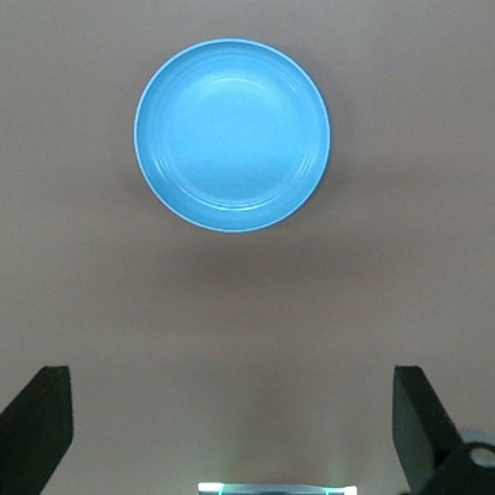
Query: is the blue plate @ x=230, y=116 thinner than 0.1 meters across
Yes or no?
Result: No.
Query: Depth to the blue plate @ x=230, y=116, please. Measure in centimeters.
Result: 55.9
